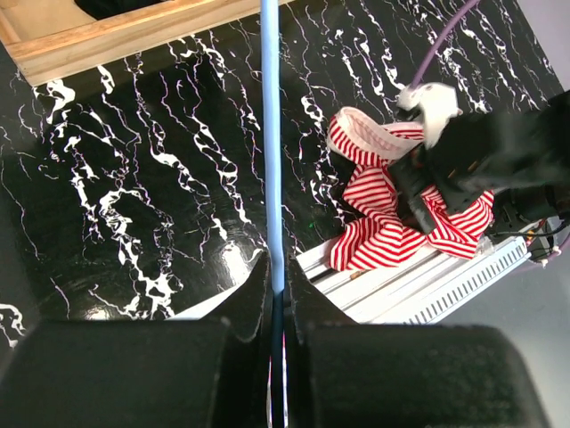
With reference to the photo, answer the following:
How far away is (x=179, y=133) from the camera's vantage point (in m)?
0.434

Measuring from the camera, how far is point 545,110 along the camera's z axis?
11.50 inches

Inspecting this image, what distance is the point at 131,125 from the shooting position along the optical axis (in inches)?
16.43

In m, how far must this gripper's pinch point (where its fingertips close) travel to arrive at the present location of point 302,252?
0.306

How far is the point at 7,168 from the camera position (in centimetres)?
36.7

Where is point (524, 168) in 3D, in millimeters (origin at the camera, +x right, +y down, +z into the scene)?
(204, -41, 295)

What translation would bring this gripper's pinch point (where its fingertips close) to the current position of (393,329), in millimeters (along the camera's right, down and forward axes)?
(12, -8, -115)

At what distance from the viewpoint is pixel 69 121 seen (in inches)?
15.61

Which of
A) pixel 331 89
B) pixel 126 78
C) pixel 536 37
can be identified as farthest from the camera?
pixel 536 37

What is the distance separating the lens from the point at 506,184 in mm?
314

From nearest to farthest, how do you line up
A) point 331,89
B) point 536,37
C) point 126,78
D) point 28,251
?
1. point 28,251
2. point 126,78
3. point 331,89
4. point 536,37

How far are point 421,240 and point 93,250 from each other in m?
0.390

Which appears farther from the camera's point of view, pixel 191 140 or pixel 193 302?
pixel 191 140

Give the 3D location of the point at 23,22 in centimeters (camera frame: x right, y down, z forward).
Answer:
(-30.0, -22.2, 39.3)

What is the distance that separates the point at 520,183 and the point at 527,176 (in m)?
0.011

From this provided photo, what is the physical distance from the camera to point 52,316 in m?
0.352

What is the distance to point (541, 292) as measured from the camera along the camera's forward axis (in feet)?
1.859

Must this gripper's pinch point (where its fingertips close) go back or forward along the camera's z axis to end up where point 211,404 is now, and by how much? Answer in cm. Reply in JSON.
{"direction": "back", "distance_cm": 11.7}

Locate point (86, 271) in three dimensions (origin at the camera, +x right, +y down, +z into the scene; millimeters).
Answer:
(-215, 58, 371)

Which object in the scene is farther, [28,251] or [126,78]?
[126,78]

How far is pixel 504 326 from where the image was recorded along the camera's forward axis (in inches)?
20.79

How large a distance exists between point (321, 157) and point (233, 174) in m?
0.130

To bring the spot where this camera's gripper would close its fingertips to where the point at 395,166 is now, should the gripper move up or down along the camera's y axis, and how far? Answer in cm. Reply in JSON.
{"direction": "up", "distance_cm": 7.8}

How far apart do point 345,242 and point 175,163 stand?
0.235 meters

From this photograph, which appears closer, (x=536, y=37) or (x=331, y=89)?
(x=331, y=89)

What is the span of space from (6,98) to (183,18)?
0.221 metres
